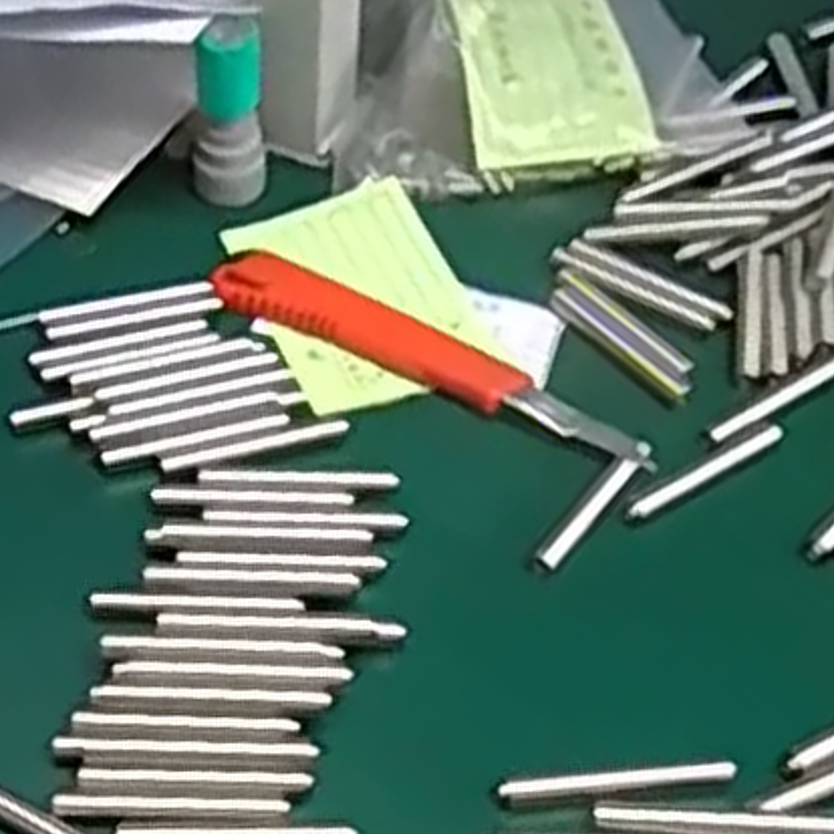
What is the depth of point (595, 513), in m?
0.453
